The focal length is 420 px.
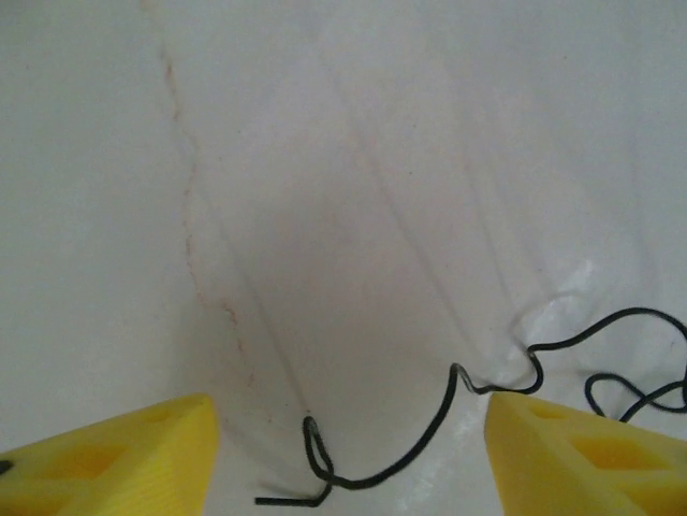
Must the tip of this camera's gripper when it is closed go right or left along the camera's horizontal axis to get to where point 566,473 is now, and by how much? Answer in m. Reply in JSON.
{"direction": "right", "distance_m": 0.031}

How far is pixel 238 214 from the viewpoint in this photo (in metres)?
0.11

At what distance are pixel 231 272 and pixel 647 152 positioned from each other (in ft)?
0.40

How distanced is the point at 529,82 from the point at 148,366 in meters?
0.13

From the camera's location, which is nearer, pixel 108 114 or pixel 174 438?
pixel 174 438

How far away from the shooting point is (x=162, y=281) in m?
0.11

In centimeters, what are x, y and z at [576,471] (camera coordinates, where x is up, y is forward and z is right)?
(-3.1, 6.0, 3.4)

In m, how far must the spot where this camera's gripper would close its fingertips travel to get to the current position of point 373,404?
0.03

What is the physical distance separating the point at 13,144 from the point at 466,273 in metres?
0.12

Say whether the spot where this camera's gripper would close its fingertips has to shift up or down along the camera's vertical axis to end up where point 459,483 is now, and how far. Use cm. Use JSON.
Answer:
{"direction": "down", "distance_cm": 3.0}

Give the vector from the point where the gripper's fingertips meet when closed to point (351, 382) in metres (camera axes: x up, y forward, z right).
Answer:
(0.001, 0.022, 0.000)

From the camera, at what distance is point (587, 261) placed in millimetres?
119

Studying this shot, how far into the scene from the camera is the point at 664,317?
0.12 meters

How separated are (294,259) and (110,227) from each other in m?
0.05

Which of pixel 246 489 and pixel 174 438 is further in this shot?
pixel 246 489

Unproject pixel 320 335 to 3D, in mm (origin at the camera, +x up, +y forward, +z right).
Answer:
(-21, 114, -6)

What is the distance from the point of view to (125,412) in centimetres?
11.1

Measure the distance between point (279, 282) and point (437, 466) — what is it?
69 mm

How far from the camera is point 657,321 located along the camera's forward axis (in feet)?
0.40

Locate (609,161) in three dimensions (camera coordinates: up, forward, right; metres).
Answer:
(0.027, 0.117, 0.074)

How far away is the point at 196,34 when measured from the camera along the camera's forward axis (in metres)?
0.10

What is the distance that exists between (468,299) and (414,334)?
0.02 metres

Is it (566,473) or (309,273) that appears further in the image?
(309,273)

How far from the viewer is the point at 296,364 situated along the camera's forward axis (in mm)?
114

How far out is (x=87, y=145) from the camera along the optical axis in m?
0.10
